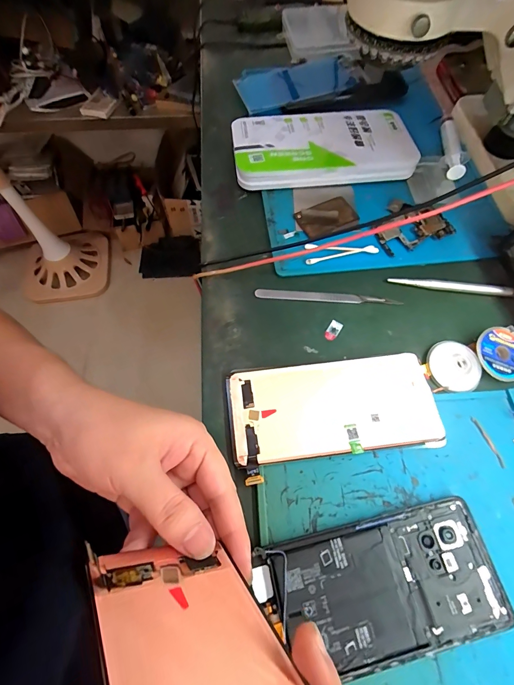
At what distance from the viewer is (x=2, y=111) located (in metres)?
0.843

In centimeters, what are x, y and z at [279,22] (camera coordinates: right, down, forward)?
(3.3, -47.2, 47.9)

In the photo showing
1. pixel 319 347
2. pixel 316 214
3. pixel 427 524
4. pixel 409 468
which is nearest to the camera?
pixel 427 524

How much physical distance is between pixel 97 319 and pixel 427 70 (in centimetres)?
114.5

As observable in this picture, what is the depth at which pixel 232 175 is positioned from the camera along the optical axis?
1.184 feet

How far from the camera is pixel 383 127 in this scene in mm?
366

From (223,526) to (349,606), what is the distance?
95mm

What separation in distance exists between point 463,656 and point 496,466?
0.120 metres

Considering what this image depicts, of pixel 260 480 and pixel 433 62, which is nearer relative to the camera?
pixel 260 480

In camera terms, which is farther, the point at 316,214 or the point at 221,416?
the point at 316,214

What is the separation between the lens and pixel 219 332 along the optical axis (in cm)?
28.7

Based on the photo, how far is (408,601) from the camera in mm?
201

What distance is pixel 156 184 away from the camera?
4.216 ft

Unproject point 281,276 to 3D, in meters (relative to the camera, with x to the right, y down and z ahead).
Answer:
(0.023, -0.064, 0.313)

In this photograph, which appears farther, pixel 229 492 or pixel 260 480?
pixel 260 480

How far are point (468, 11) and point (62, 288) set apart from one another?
1251 millimetres

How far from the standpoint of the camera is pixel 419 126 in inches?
16.21

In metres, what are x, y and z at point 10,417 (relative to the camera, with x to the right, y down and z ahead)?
(-0.178, 0.054, 0.234)

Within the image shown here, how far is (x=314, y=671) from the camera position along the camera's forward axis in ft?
0.429

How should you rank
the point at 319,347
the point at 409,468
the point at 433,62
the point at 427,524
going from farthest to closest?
1. the point at 433,62
2. the point at 319,347
3. the point at 409,468
4. the point at 427,524

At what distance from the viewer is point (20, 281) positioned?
3.887 ft

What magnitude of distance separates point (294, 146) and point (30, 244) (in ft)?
4.011

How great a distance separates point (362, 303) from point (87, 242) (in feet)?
4.085
